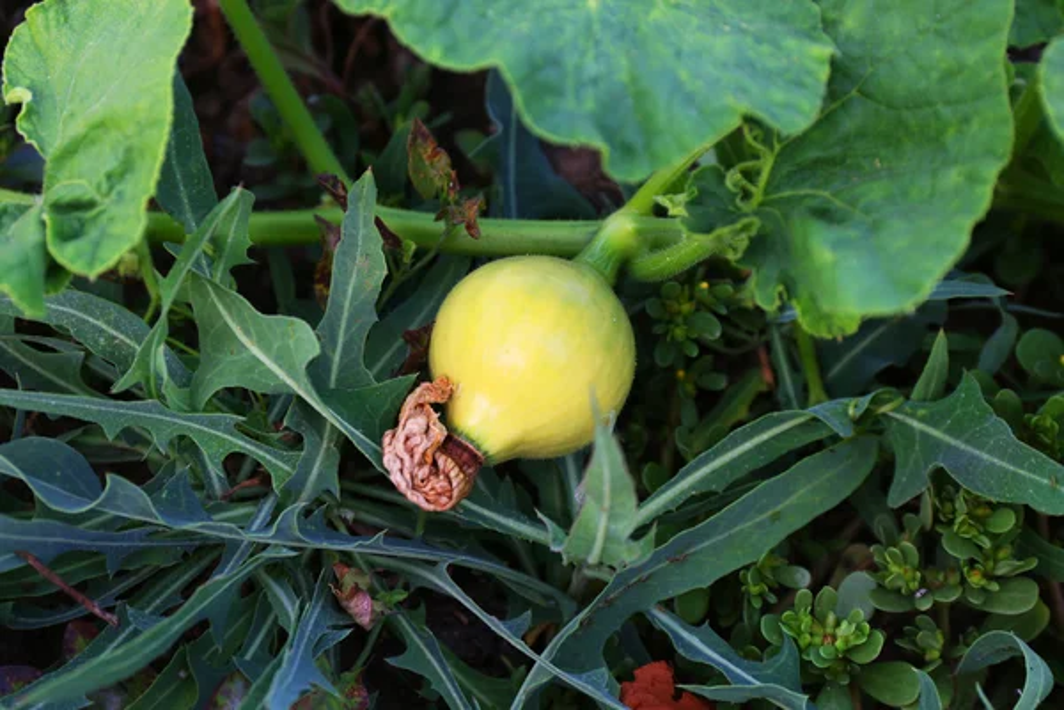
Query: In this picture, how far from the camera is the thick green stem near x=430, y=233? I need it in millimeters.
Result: 646 millimeters
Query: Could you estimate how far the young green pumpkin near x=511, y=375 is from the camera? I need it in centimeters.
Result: 57.0 centimeters
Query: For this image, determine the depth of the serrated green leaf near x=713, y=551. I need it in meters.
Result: 0.607 meters
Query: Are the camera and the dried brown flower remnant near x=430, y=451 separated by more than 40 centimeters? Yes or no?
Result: yes
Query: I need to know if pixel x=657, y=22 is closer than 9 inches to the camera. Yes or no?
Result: no
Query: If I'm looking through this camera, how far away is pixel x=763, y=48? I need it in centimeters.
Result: 54.2 centimeters
